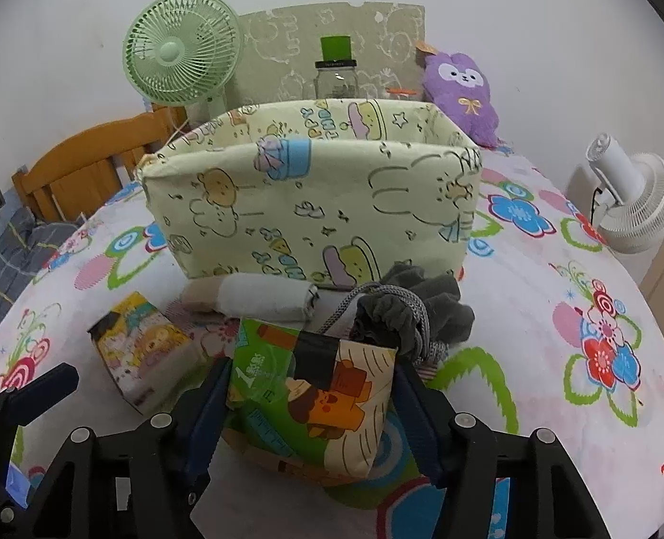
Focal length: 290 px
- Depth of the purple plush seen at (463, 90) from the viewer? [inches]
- 16.4 in.
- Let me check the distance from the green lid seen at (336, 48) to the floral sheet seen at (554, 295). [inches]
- 18.5 in.
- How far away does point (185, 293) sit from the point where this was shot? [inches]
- 6.9 in.
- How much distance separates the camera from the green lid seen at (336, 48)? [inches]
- 15.3 in.
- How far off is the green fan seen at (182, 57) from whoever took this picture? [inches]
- 12.6 in.
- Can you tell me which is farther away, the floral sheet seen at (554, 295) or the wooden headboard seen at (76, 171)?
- The wooden headboard.
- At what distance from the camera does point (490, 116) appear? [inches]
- 16.7 in.
